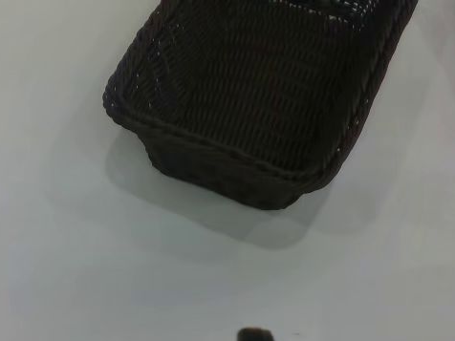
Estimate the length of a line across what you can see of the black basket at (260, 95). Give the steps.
True size ≈ 20.4 cm
Edge pixels: (144, 23), (365, 120)
Apparent size = √((365 - 144)² + (120 - 23)²) = 241 px
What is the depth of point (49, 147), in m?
0.573
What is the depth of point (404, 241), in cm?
52.4
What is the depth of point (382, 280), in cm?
50.7
